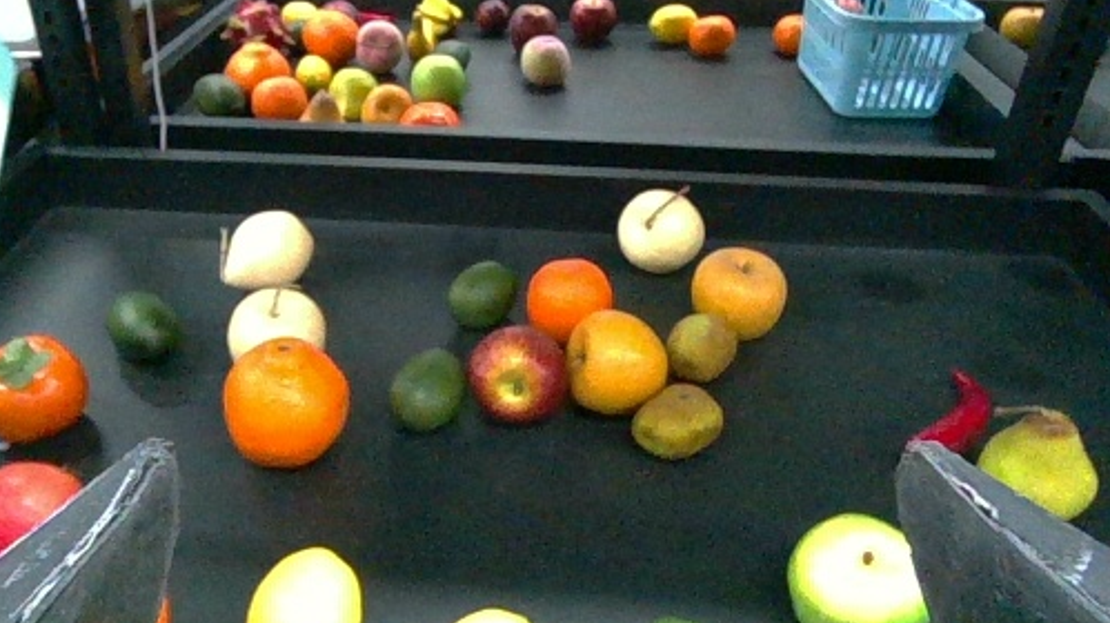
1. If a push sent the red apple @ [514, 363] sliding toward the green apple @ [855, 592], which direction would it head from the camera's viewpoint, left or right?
right
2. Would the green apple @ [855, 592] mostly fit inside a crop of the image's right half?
yes
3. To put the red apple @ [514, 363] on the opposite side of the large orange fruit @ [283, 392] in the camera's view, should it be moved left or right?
left
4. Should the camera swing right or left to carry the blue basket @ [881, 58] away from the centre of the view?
left
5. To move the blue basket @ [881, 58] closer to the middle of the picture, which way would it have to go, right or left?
left
